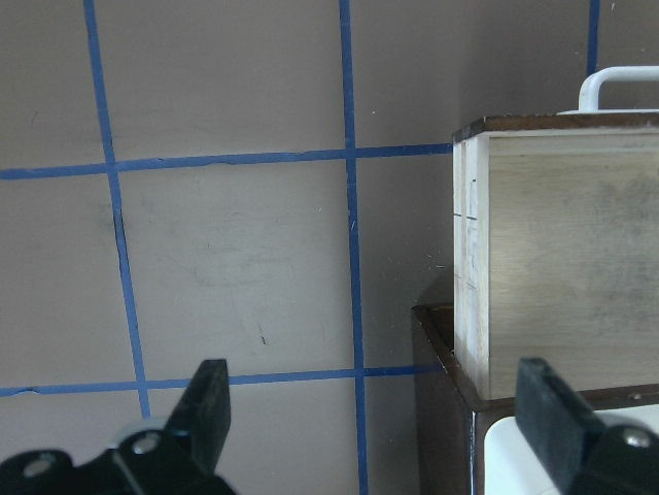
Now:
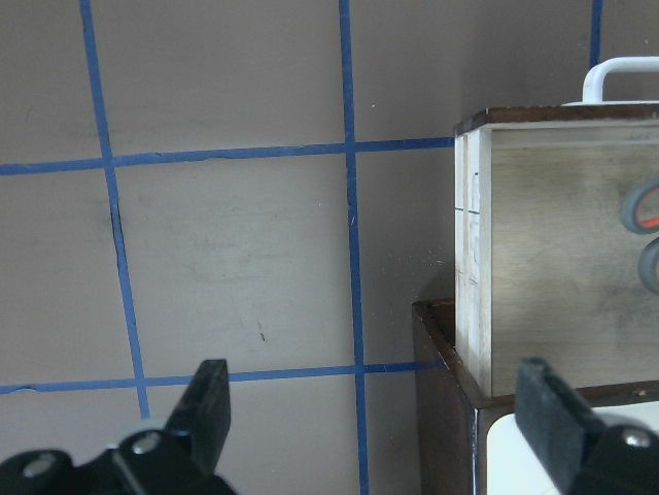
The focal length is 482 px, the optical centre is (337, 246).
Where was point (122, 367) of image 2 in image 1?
[123, 370]
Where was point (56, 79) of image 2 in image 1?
[60, 85]
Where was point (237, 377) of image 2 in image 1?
[237, 381]
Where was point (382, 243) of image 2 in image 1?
[382, 248]
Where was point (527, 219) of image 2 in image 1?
[525, 224]
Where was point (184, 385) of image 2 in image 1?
[185, 387]
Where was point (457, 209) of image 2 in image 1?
[456, 215]
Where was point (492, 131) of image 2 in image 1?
[490, 139]
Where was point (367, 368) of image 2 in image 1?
[367, 371]
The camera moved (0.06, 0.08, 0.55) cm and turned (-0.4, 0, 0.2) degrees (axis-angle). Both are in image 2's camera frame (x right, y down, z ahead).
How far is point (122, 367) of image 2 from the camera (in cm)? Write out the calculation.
Match in image 1: (123, 370)
Lens distortion: small
With the camera's turn undone = (123, 370) rotated by (0.4, 0, -0.2) degrees = (124, 367)
Parallax in x = 124 - 122 = 2 px, too small to triangulate
Depth: about 51.1 cm
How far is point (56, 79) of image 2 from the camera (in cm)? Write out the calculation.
Match in image 1: (60, 85)
Lens distortion: small
With the camera's turn undone = (60, 85) rotated by (0.4, 0, -0.2) degrees = (59, 82)
Parallax in x = 59 - 56 = 3 px, too small to triangulate
Depth: about 45.2 cm
